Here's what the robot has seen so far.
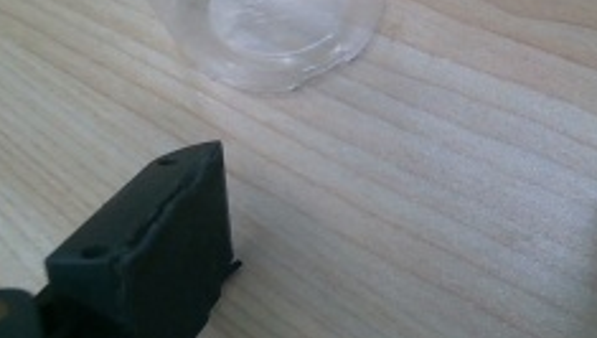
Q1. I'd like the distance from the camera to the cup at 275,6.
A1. around 12.9 cm

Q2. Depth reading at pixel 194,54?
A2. around 12.9 cm

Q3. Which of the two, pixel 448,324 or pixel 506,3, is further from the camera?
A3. pixel 506,3

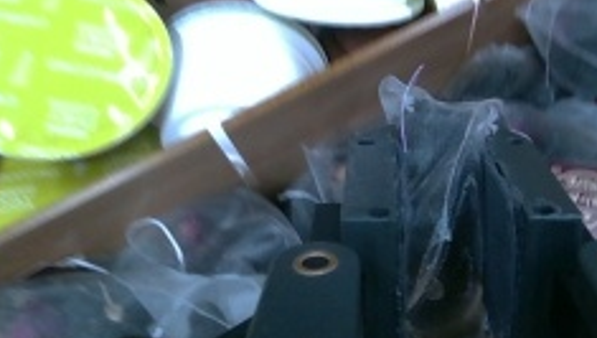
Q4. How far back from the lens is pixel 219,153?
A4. around 13.1 cm

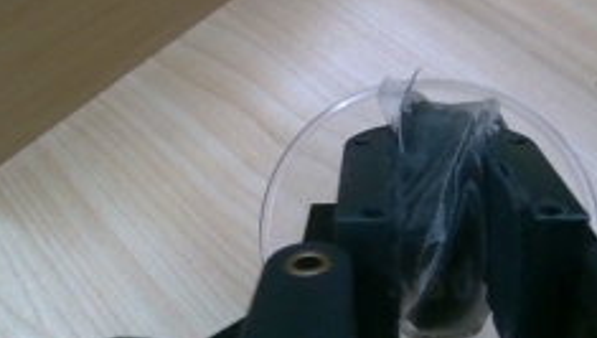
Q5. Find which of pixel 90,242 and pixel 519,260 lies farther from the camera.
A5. pixel 90,242

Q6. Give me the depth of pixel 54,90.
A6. around 23.8 cm

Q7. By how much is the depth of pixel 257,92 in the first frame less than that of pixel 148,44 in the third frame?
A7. 13.1 cm

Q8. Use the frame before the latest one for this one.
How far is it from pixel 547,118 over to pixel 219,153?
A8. around 8.0 cm

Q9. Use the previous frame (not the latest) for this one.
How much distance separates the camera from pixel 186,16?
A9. around 15.6 cm

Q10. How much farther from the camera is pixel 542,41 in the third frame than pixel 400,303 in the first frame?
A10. 13.9 cm

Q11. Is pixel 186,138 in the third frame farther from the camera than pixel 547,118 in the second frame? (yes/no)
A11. yes

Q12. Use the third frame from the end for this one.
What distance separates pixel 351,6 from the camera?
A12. around 12.8 cm

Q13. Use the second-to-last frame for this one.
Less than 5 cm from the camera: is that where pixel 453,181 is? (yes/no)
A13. no

